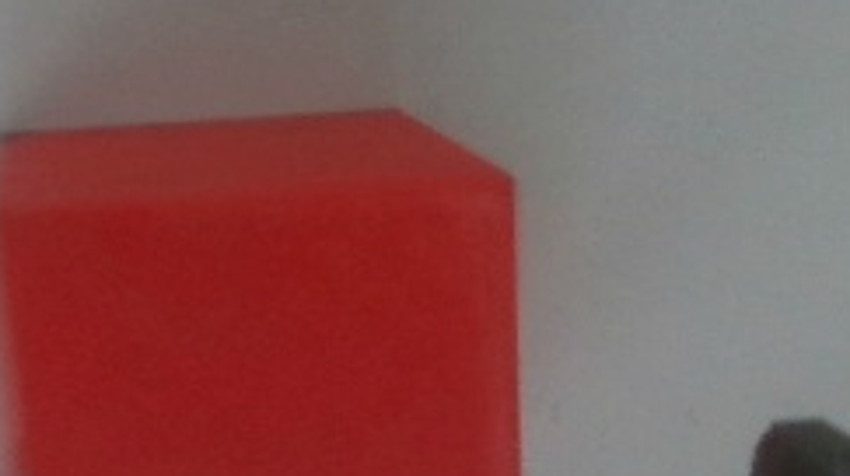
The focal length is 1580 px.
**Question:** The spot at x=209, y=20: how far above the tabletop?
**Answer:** It's 0.000 m up.

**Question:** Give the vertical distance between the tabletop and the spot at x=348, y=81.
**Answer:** It's 0.000 m up.

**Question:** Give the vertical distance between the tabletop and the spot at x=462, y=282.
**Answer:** It's 0.043 m up.

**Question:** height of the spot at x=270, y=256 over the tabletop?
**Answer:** Its height is 0.045 m.

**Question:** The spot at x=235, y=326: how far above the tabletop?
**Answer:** It's 0.044 m up.

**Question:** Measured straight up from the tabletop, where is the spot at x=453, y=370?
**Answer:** Its height is 0.043 m.

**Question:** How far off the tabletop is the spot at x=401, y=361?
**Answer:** It's 0.044 m up.

